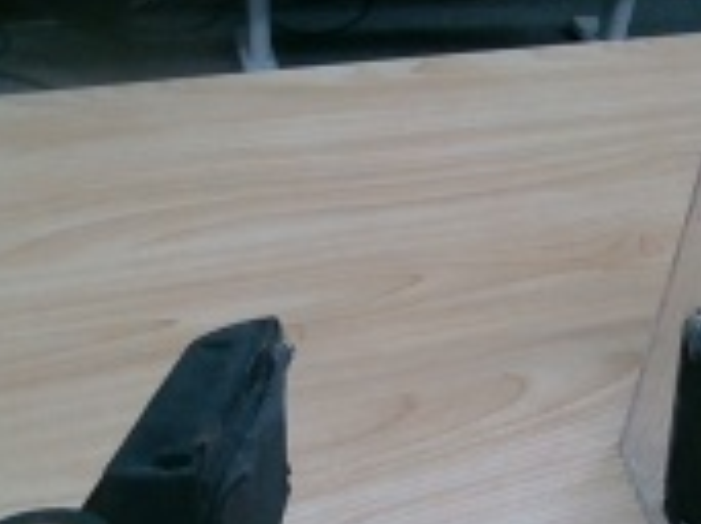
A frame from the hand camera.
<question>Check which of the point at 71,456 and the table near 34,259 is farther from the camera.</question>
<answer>table near 34,259</answer>
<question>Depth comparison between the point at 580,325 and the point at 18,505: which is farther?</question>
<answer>point at 580,325</answer>
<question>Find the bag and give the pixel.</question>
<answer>Not in frame.</answer>
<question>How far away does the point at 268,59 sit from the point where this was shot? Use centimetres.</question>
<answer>173.6</answer>
